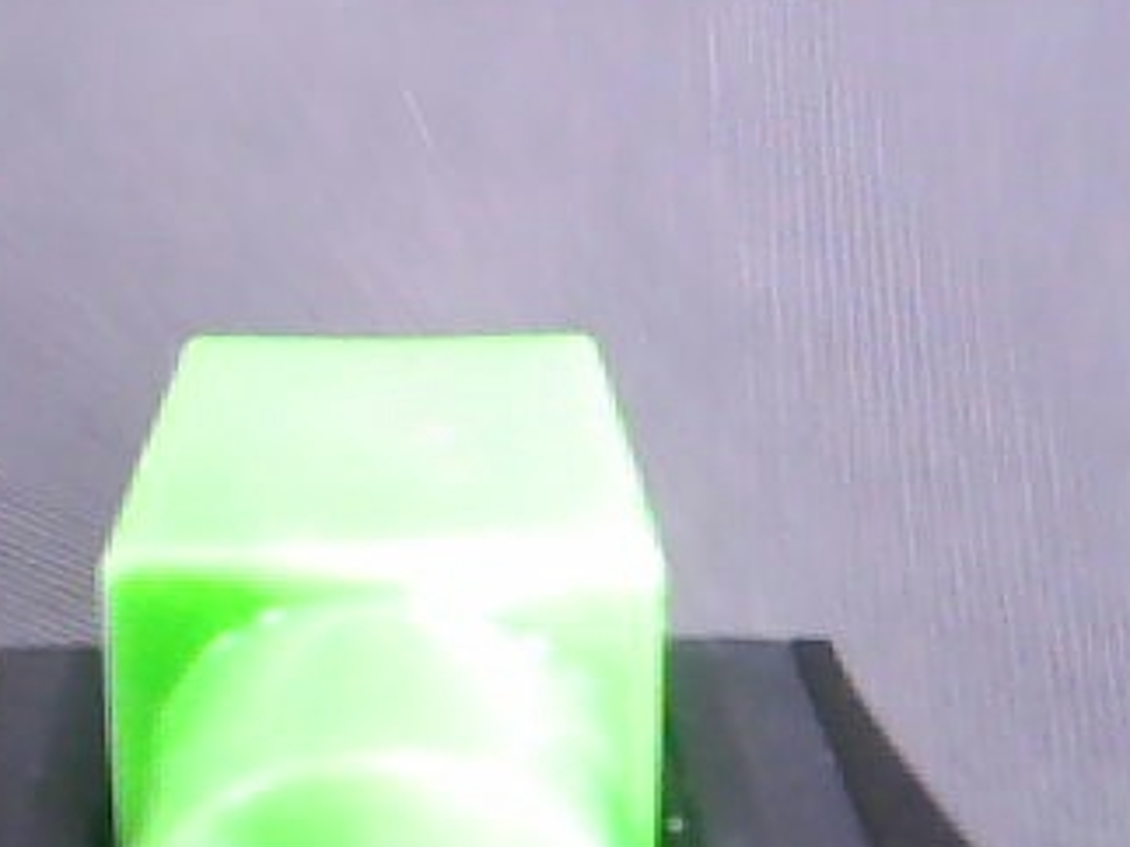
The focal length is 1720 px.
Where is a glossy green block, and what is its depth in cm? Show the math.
Position in the image: (386, 561)
Opposite edges: (115, 757), (661, 761)
Apparent size = sqrt((661 - 115)^2 + (761 - 757)^2) = 546 px
Physical size: about 3.0 cm
Distance from the camera = focal length * physical size / apparent size = 1720 * 3.0 / 546 = 9.5 cm
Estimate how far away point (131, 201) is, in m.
0.306
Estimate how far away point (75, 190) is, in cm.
30.6
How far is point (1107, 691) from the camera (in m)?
0.265
